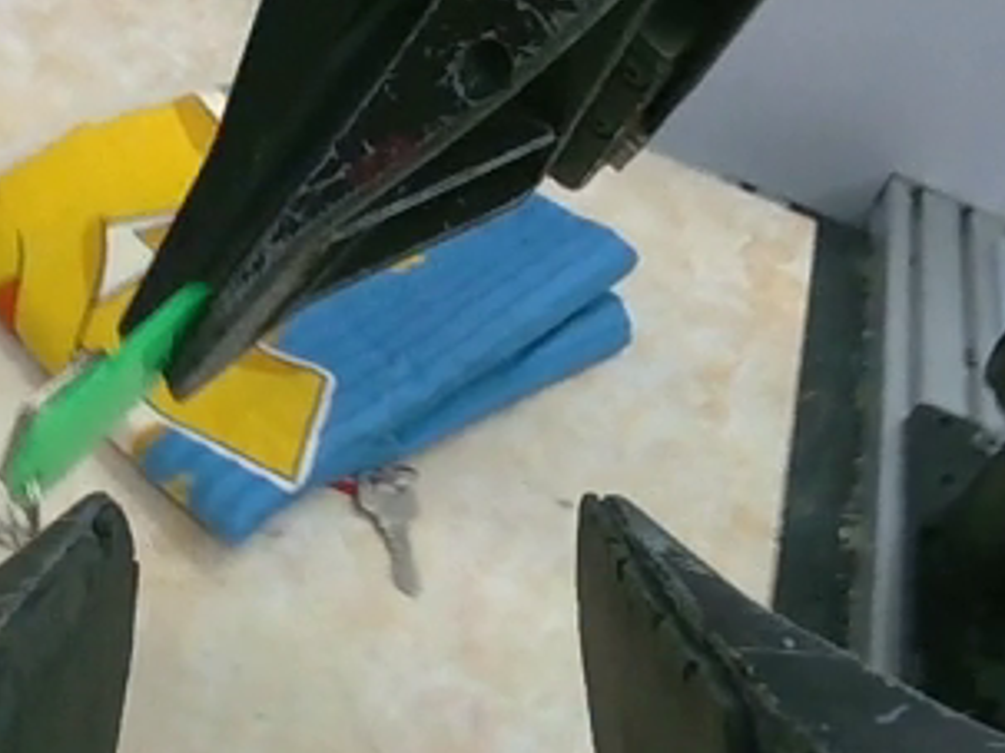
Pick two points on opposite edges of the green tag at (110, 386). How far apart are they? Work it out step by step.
True size ≈ 3.9 cm
Endpoints: (4, 476), (198, 314)
Apparent size = √((198 - 4)² + (476 - 314)²) = 253 px
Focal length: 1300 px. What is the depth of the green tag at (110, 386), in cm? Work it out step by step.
Depth = focal length × true size / apparent size = 1300 × 3.9 / 253 = 20.0 cm
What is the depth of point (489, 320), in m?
0.516
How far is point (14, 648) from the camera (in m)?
0.100
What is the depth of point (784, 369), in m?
0.600
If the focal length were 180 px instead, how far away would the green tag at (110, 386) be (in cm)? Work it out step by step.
Depth = focal length × true size / apparent size = 180 × 3.9 / 253 = 2.8 cm
